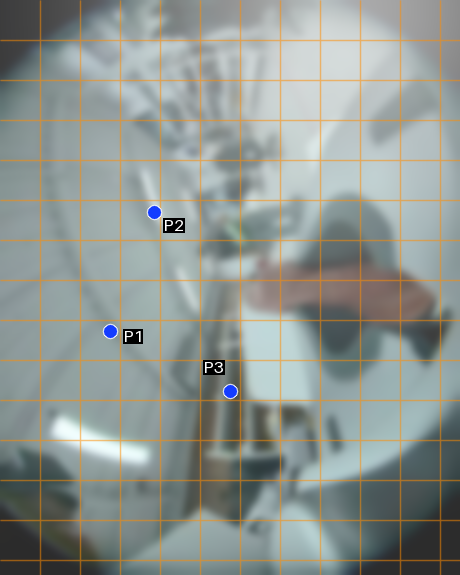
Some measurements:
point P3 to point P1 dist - 2.5m
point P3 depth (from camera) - 2.5m
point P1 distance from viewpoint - 1.4m
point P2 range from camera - 2.2m
